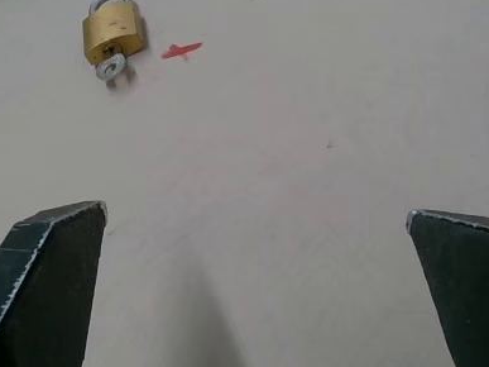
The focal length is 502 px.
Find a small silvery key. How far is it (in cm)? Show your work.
Pixel: (110, 68)
Edges: (99, 77), (126, 59)
Size in the image = √((126 - 99)² + (77 - 59)²) = 32 px
Real size ≈ 1.4 cm
Depth = focal length · real size / size in the image = 502 · 1.4 / 32 = 22.0 cm
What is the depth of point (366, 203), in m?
0.149
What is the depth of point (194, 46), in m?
0.212
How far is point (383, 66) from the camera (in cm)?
17.5
